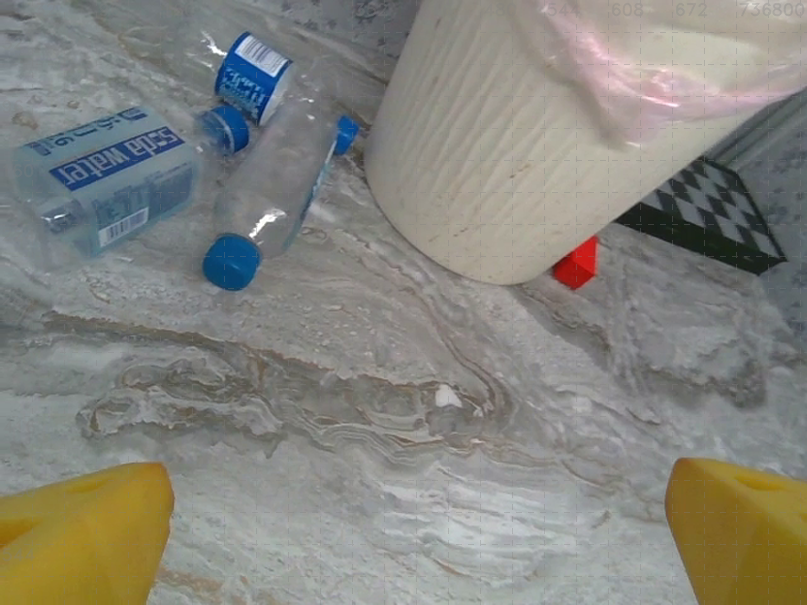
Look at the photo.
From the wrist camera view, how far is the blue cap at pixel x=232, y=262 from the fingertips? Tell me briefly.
Around 0.232 m to the blue cap at pixel x=232, y=262.
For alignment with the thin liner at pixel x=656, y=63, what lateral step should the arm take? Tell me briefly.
Maybe 0.123 m to the right.
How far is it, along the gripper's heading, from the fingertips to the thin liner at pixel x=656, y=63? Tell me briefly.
Approx. 0.214 m.
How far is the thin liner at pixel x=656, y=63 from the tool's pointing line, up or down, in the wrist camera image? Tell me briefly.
Moving 0.074 m up aligns it.
